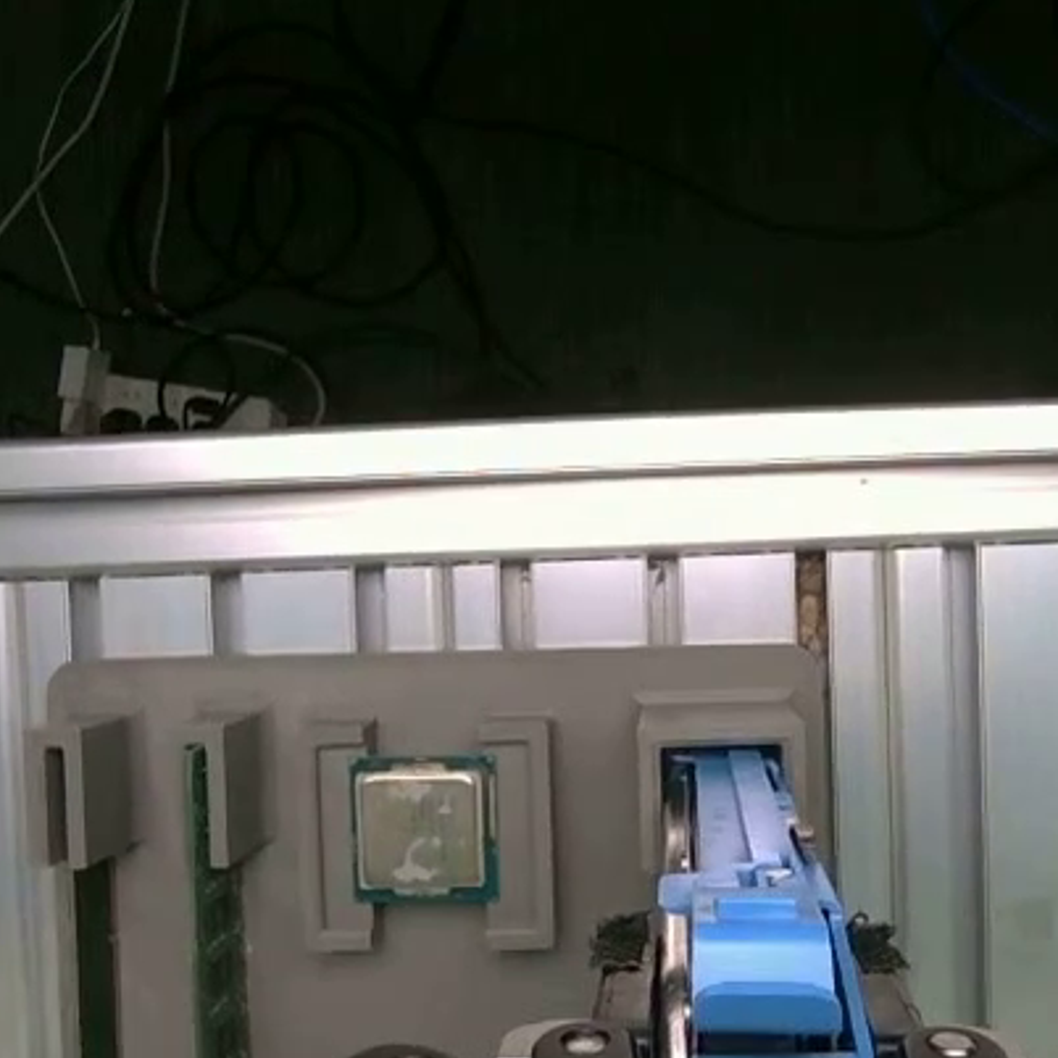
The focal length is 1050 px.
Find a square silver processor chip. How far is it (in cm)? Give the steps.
Location: (419, 811)
Endpoints: (422, 761), (422, 896)
Size in pixels = 896 − 761 = 135 px
Physical size ≈ 3.4 cm
Distance from the camera = focal length × physical size ÷ size in pixels = 1050 × 3.4 ÷ 135 = 26.4 cm
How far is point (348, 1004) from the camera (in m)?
0.277
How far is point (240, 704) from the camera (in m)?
0.274
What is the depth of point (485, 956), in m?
0.276
